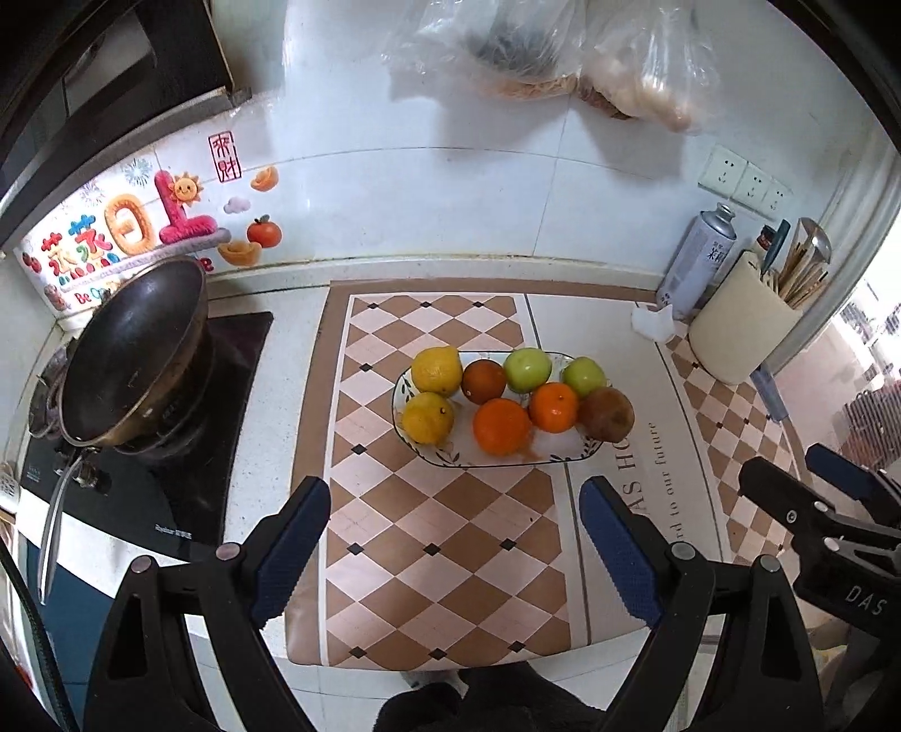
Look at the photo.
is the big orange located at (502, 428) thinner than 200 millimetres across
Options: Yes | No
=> Yes
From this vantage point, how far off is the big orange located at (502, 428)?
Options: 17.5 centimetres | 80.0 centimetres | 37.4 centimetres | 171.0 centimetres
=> 37.4 centimetres
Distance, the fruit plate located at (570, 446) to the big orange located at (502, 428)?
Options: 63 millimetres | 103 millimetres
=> 103 millimetres
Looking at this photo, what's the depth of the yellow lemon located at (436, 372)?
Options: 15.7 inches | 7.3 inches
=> 15.7 inches
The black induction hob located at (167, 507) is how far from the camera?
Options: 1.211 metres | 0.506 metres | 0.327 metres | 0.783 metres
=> 0.327 metres
